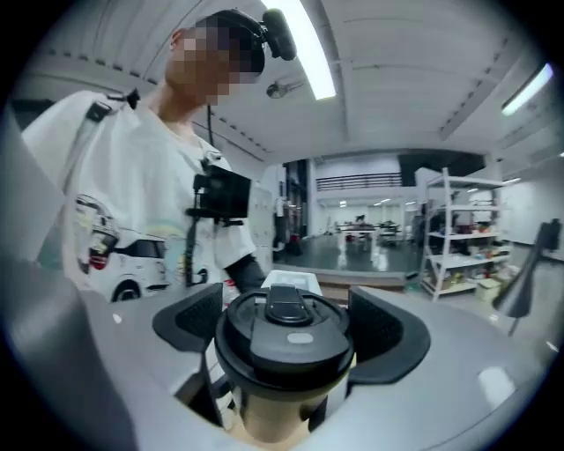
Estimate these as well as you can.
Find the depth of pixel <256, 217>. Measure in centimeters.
192 cm
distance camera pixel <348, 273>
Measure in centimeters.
214 cm
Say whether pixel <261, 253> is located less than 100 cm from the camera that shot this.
no
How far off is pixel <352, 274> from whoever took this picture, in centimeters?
211 cm
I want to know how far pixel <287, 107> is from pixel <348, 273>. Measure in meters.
2.80 m
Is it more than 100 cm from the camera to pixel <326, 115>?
yes
